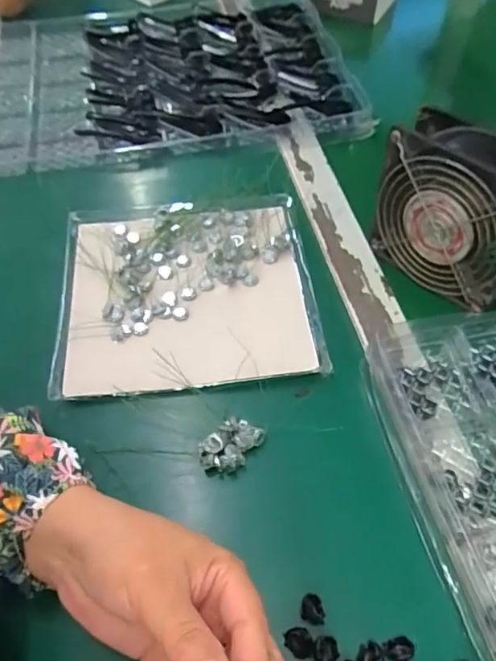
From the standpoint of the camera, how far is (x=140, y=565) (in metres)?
0.21

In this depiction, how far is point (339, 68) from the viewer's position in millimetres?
664

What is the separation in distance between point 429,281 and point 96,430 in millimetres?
299

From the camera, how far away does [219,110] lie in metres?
0.61

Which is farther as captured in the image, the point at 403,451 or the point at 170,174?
the point at 170,174

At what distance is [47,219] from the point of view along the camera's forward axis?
1.644ft

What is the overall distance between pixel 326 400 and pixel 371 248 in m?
0.17

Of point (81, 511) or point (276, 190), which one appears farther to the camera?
point (276, 190)

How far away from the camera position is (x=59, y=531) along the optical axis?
0.775 ft

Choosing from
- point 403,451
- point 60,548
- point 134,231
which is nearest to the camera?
point 60,548

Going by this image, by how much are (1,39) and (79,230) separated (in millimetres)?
432

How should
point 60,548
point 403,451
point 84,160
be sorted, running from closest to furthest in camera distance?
point 60,548, point 403,451, point 84,160

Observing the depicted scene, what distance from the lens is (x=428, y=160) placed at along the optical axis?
397mm

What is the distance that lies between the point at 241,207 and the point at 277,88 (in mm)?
207

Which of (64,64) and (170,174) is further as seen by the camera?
(64,64)

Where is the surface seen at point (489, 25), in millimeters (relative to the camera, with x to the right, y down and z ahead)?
(452, -563, 1086)

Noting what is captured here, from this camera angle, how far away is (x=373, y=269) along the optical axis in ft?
1.52

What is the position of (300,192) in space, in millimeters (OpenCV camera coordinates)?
(48, -126, 516)

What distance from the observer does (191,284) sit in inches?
17.58

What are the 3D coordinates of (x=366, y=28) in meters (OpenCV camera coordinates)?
(0.163, -0.415, 0.804)

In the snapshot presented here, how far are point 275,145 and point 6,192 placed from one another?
0.906 ft

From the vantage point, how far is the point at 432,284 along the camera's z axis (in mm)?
457

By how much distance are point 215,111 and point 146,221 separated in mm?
183
